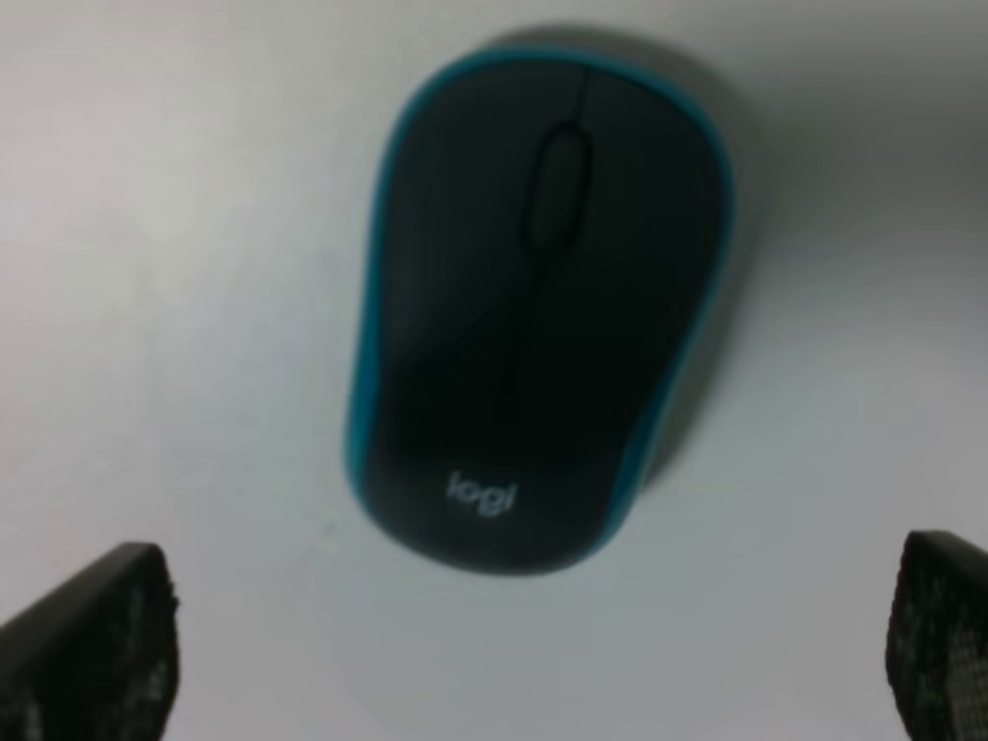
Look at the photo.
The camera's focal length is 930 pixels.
<question>Looking at the image, how far left or right of the fingertips is the mouse at (553, 216)?</question>
<answer>0.5 cm right.</answer>
<question>How far is the mouse at (553, 216) from the tool's pointing line, up or down, in the wrist camera image?</question>
<answer>Target offset 4.2 cm up.</answer>
<question>How far forward must the end effector still travel before its fingertips draw level with the mouse at (553, 216)?</question>
<answer>4.5 cm forward.</answer>
